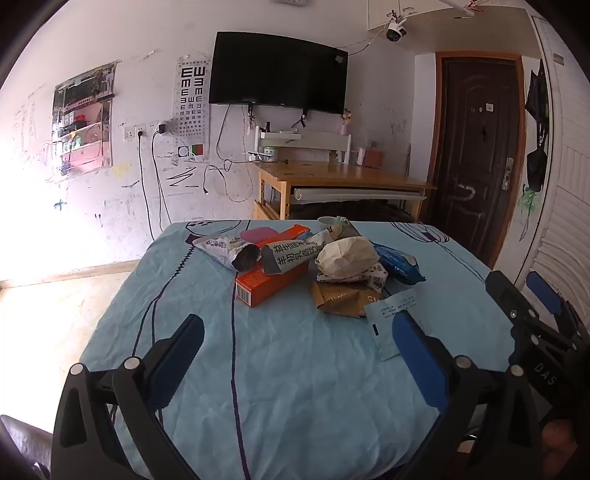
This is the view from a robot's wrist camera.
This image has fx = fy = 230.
Is the crumpled white paper ball near (347,257) in excess of 0.11 meters from the lens? (Y/N) Y
Please determine whether the brown wrapper near (345,301) is closer to the camera than the wooden desk near (343,177). (Y/N) Y
How far away does the blue tablecloth near (280,355) sit from the point where this was shot (meters)? 0.168 meters
What's the range from the camera to the point at (202,226) (meters)? 0.348 meters
how far away is the point at (263,201) from the wooden desk near (343,177)
(in meters) 0.627 meters
Where along the depth axis is the orange box near (271,283), counting from the camera (meters)? 0.228 meters
